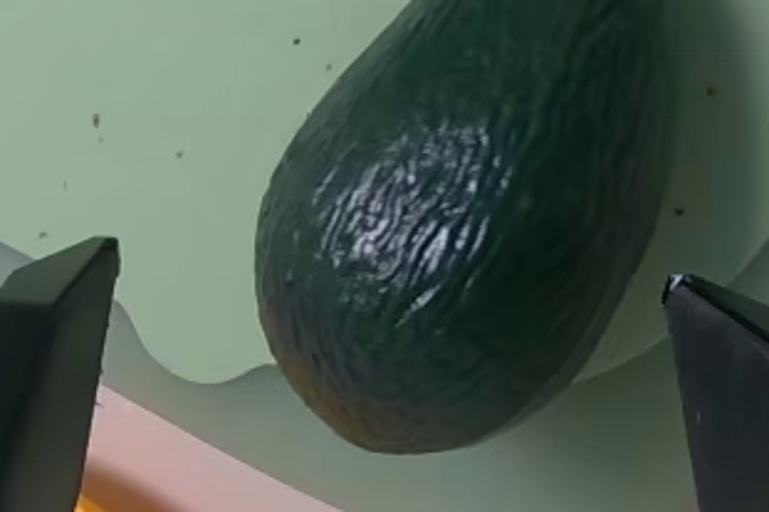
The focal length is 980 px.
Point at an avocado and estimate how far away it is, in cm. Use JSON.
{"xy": [480, 166], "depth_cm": 12.4}
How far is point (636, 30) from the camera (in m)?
0.130
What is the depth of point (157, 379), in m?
0.223
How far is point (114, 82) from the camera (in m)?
0.212
